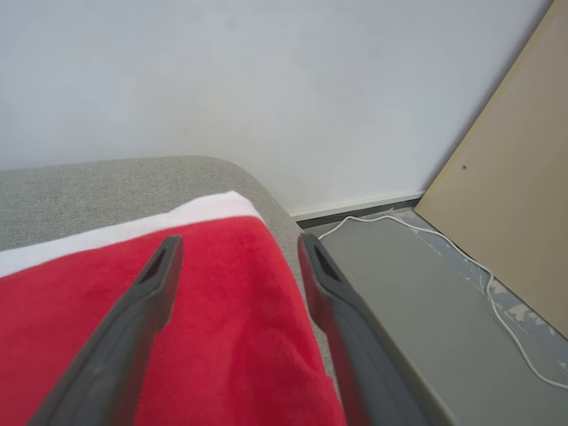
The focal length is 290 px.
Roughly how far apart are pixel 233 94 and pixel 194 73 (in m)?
0.068

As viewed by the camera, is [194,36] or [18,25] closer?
[18,25]

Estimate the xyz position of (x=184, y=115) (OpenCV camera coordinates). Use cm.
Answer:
(-15.2, -14.9, 44.1)

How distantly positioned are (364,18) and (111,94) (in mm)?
407

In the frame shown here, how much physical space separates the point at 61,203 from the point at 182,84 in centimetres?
26.7

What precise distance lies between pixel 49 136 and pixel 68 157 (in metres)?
0.036

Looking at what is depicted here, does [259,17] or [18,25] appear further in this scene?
[259,17]

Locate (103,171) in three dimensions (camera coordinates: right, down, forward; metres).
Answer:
(-0.183, -0.042, 0.279)

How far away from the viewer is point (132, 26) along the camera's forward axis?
345 mm

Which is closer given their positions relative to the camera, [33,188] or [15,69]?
[33,188]

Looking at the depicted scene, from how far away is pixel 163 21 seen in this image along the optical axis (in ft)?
1.180

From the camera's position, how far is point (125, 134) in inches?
16.15

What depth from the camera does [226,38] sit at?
16.25 inches

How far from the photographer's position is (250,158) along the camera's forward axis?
21.57 inches

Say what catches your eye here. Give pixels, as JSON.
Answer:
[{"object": "white cord", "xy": [490, 286]}, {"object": "tan panel", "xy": [551, 207]}, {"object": "garment", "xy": [226, 332]}]

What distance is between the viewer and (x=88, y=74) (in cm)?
34.7

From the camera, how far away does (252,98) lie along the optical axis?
48.4cm

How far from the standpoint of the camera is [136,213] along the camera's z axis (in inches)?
9.55
